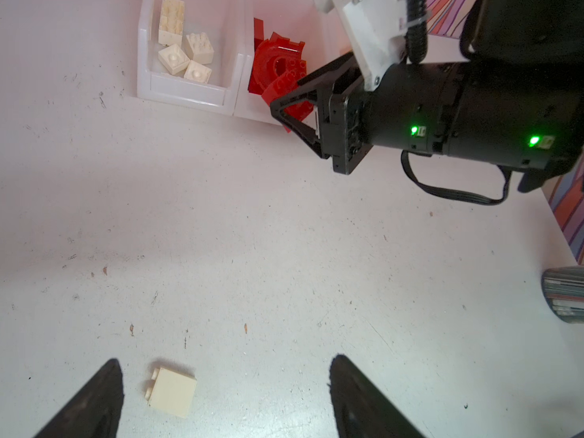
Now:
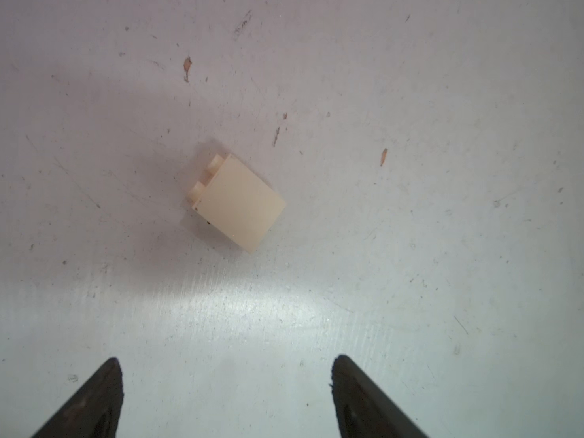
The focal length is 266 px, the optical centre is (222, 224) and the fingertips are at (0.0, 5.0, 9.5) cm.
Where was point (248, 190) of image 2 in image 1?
[175, 383]
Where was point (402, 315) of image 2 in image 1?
[295, 416]
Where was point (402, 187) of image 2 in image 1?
[262, 339]
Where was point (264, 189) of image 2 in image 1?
[183, 379]
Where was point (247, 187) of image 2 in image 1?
[174, 381]
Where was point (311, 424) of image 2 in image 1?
out of view
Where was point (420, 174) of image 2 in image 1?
[269, 328]
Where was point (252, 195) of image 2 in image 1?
[178, 384]
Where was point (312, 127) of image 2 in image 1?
[202, 330]
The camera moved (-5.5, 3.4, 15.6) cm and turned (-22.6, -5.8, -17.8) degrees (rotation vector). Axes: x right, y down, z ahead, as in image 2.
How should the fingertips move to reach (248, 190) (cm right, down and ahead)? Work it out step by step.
Same point in image 1: (175, 383)
Lens distortion: small
With the camera's turn undone = (175, 383) rotated by (22.6, 5.8, 17.8) degrees = (181, 248)
Shift in x = 181 - 248 = -67 px
Pixels from centre = 181 - 222 = -41 px
Depth = (focal length * move right - pixels from centre * move ahead) / shift = (266 * (-5.5) - (-41) * 15.6) / (-67) = (-1463 - (-639.6)) / (-67) = -823.4 / (-67) = 12.3 cm
Right of the camera = (x - centre x) * depth / focal length = (248 - 222) * 12.3 / 266 = 1.2 cm
Down from the camera = (y - centre y) * depth / focal length = (190 - 224) * 12.3 / 266 = -1.6 cm
Offset = (right, down, depth) - fingertips = (1.2, -1.6, 12.3) - (0.0, 5.0, 9.5) = (1.2, -6.6, 2.8) cm
Would closing now pinch that exact spot? no
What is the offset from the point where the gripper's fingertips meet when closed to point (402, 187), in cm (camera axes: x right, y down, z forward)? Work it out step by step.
Same point in image 1: (262, 339)
Lens distortion: small
With the camera's turn undone = (262, 339) rotated by (22.6, 5.8, 17.8) degrees = (266, 240)
Shift in x = 266 - 402 = -136 px
Pixels from centre = 266 - 222 = 44 px
Depth = (focal length * move right - pixels from centre * move ahead) / shift = (266 * (-5.5) - 44 * 15.6) / (-136) = (-1463 - 686.4) / (-136) = -2149.4 / (-136) = 15.8 cm
Right of the camera = (x - centre x) * depth / focal length = (402 - 222) * 15.8 / 266 = 10.7 cm
Down from the camera = (y - centre y) * depth / focal length = (187 - 224) * 15.8 / 266 = -2.2 cm
Offset = (right, down, depth) - fingertips = (10.7, -2.2, 15.8) - (0.0, 5.0, 9.5) = (10.7, -7.2, 6.3) cm
Would closing now pinch that exact spot? no
